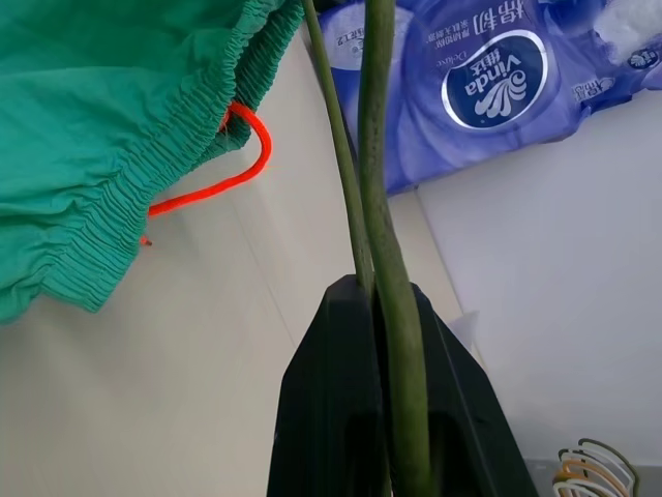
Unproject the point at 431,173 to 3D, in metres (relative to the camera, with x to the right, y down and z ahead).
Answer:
(0.126, -0.092, 0.502)

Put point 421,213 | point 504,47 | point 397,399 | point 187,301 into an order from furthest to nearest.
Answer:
point 421,213
point 504,47
point 187,301
point 397,399

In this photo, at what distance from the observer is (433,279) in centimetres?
69.1

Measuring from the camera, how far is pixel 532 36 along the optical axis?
471 mm

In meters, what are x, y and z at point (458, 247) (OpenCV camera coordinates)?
(0.212, -0.001, 0.670)

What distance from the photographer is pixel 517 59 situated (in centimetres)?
47.6

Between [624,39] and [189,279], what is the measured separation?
558mm

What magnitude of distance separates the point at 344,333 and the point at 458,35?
51.2 centimetres

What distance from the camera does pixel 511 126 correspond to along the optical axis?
1.593 ft

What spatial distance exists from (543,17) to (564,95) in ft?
0.321

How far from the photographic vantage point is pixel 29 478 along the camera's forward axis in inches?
7.48

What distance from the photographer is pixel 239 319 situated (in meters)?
0.322

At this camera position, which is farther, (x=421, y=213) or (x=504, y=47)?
(x=421, y=213)

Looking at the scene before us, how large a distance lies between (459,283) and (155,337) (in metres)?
0.539

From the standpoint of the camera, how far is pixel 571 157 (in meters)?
0.560

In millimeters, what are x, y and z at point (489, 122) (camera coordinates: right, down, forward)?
(192, -150, 488)

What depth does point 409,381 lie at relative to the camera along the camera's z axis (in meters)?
0.062

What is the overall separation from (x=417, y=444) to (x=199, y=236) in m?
0.275

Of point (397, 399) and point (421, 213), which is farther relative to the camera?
point (421, 213)

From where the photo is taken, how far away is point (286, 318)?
36.7 cm

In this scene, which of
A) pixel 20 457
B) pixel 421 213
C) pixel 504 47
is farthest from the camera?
pixel 421 213

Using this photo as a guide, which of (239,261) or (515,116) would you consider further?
(515,116)

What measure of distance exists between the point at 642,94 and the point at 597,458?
44.1cm
